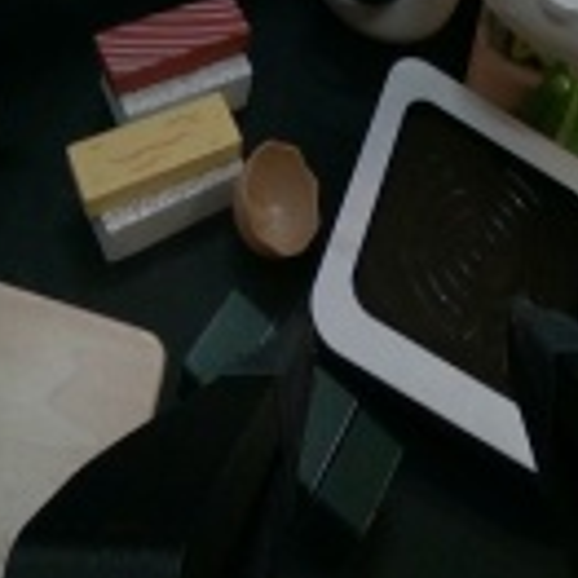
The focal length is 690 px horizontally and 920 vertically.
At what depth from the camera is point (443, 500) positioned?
0.318 m

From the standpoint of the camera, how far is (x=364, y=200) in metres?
0.334

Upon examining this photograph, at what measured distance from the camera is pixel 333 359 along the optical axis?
12.29 inches

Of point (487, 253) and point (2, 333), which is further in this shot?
point (487, 253)

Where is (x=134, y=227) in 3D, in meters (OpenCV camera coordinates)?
(-0.069, -0.021, 0.323)

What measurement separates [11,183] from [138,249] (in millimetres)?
64

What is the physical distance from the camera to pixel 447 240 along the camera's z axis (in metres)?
0.340

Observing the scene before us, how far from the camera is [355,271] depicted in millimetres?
321

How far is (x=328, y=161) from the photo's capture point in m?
0.379

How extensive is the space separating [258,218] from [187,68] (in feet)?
0.229

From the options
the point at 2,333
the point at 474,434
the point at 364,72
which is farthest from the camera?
the point at 364,72

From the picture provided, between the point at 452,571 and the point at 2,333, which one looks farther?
the point at 452,571

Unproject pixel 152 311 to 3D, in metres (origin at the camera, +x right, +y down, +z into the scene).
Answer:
(-0.061, 0.007, 0.328)

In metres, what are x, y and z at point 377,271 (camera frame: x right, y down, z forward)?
(0.042, -0.006, 0.324)

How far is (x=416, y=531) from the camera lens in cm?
31.0

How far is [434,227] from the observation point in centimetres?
34.1

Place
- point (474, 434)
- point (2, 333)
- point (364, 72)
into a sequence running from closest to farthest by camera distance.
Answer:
point (2, 333), point (474, 434), point (364, 72)

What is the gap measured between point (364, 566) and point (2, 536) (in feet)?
0.542

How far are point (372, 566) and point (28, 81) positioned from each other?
0.244 metres

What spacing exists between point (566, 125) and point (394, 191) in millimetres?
138

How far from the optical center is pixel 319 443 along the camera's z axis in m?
0.281

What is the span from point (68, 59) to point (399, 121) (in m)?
0.174

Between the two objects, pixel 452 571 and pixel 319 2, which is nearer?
pixel 452 571
